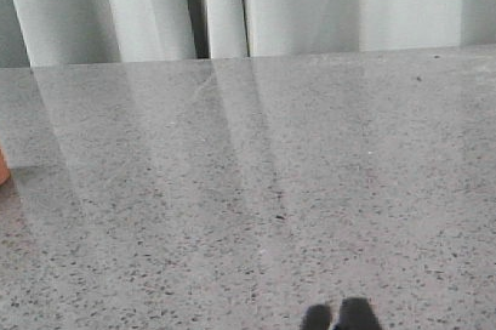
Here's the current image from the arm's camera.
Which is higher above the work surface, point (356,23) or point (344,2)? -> It's point (344,2).
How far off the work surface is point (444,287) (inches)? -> It's 0.0 inches up.
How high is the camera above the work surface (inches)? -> The camera is at 6.3 inches.
